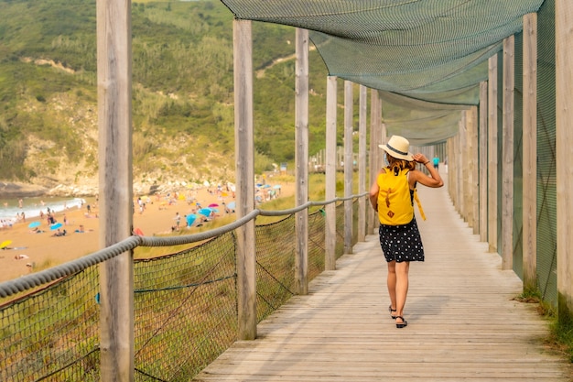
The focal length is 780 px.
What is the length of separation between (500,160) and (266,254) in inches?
202

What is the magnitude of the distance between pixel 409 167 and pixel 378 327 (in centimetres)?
124

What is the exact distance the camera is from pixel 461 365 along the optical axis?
4668 mm

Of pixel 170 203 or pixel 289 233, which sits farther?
pixel 170 203

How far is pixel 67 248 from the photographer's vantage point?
33.9 metres

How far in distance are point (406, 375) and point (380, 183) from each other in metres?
1.70

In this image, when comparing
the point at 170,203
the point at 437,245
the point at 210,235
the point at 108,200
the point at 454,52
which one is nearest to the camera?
the point at 108,200

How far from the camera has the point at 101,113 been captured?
10.3 feet

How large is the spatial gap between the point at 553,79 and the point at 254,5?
2.35 m

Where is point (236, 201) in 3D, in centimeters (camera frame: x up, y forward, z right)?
(-8, 556, -35)

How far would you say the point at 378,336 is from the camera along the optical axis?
220 inches

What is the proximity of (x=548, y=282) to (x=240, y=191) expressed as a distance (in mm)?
2712

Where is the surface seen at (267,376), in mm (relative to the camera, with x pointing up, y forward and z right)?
(-1060, 4477, -107)

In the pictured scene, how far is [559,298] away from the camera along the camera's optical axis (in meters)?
5.25

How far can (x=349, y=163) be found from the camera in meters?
11.9

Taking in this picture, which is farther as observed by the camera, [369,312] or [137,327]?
[137,327]

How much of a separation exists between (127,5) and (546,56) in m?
4.06

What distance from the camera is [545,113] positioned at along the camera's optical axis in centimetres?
623

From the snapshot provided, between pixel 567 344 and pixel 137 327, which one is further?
pixel 137 327

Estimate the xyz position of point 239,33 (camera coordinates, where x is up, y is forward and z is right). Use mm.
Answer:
(1112, 5543, -333)

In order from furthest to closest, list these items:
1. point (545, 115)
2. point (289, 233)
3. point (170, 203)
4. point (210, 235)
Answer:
point (170, 203) > point (289, 233) > point (545, 115) > point (210, 235)

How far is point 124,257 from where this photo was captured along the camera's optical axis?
319 centimetres

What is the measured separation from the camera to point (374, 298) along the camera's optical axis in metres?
7.55
